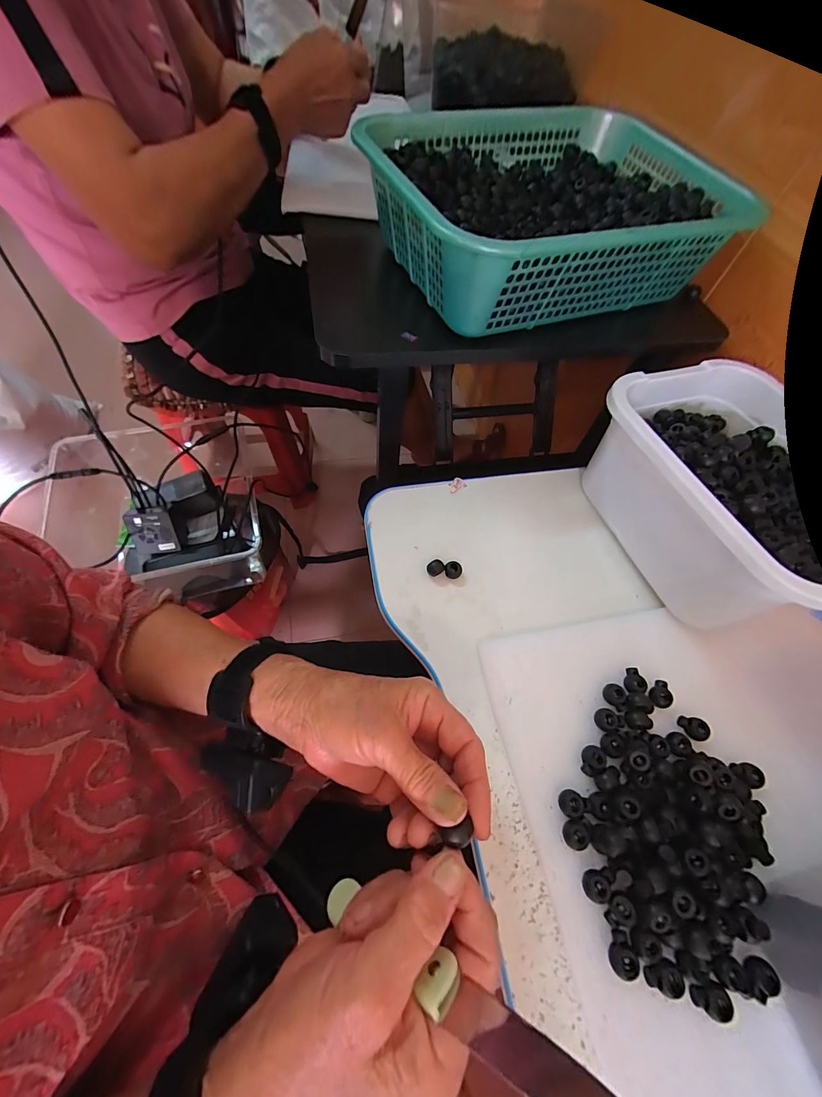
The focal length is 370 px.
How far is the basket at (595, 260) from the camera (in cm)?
43.6
